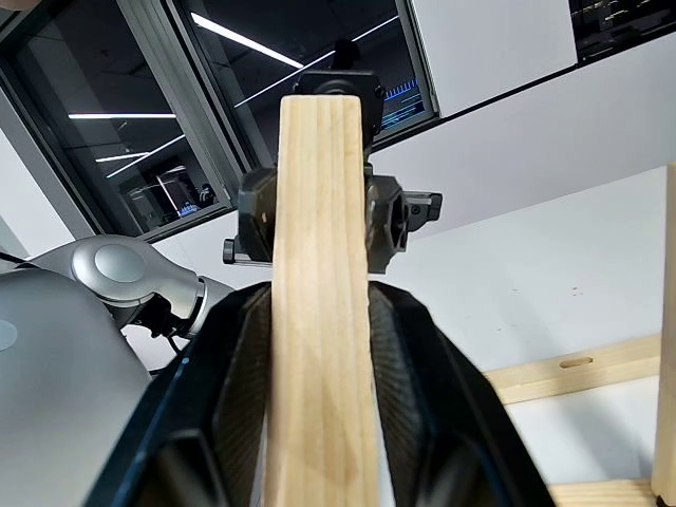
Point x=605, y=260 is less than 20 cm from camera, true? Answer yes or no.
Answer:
no
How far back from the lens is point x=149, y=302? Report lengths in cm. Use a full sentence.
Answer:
The distance from the camera to point x=149, y=302 is 33.6 cm.
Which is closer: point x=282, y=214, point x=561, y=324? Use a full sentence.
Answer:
Of point x=282, y=214 and point x=561, y=324, the shallower in depth is point x=282, y=214.
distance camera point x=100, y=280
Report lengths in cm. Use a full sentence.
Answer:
Point x=100, y=280 is at a depth of 29.3 cm.
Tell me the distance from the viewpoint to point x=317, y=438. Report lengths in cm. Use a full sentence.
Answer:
The distance from the camera to point x=317, y=438 comes out to 7.7 cm.
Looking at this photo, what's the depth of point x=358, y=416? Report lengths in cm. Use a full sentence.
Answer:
From the lens, point x=358, y=416 is about 8.0 cm away.
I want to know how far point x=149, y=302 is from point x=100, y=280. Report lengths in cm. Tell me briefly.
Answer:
Straight-line distance, point x=149, y=302 to point x=100, y=280: 5.3 cm.
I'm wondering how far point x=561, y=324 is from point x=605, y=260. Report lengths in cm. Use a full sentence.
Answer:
Measured in 3D, the distance from point x=605, y=260 to point x=561, y=324 is 16.5 cm.
